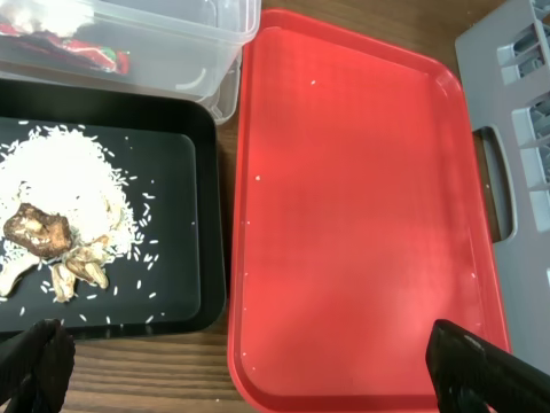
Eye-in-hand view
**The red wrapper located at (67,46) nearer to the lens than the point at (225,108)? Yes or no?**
Yes.

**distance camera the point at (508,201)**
Approx. 17.6 inches.

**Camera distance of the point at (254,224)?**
Approx. 13.4 inches.

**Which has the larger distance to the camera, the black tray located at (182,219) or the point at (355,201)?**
The point at (355,201).

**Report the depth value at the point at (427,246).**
Approx. 16.2 inches.

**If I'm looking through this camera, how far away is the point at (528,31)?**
Approx. 18.0 inches.

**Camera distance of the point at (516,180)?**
Approx. 17.2 inches.

